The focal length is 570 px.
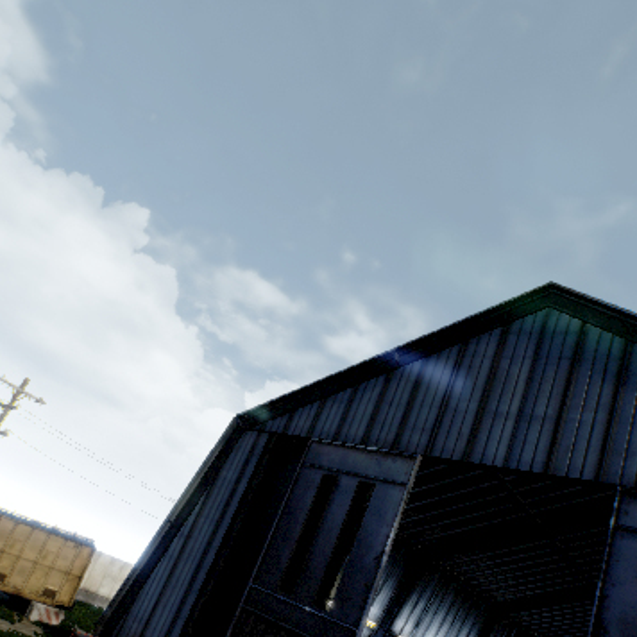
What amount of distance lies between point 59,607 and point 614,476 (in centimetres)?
2875

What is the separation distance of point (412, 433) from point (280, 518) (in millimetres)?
5467

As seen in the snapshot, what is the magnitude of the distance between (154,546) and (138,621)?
9.27 ft

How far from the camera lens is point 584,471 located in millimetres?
14790

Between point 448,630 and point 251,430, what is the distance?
2578 cm

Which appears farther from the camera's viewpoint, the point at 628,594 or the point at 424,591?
the point at 424,591

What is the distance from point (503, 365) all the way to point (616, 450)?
173 inches

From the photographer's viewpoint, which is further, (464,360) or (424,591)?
(424,591)

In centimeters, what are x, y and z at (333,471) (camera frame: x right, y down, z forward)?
(51, 538, 1918)

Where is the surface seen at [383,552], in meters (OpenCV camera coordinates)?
(1.92, 7.00, 16.28)

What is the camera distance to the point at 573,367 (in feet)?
55.3

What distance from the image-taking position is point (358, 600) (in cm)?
1576

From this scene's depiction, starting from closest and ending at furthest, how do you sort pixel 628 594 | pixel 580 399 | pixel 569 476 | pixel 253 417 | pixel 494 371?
pixel 628 594 < pixel 569 476 < pixel 580 399 < pixel 494 371 < pixel 253 417

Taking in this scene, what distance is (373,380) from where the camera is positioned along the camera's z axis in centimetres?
2099

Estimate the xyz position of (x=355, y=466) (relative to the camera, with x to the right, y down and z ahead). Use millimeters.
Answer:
(1217, 5089, 18812)

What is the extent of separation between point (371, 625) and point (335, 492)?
17673mm

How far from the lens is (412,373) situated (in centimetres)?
2014

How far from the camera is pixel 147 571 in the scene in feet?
70.5

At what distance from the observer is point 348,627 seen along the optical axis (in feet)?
50.4

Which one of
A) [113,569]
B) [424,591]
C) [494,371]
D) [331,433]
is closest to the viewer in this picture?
[494,371]

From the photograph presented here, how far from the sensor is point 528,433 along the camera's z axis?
53.5 ft

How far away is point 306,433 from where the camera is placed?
21208 mm

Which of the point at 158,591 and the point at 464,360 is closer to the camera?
the point at 464,360
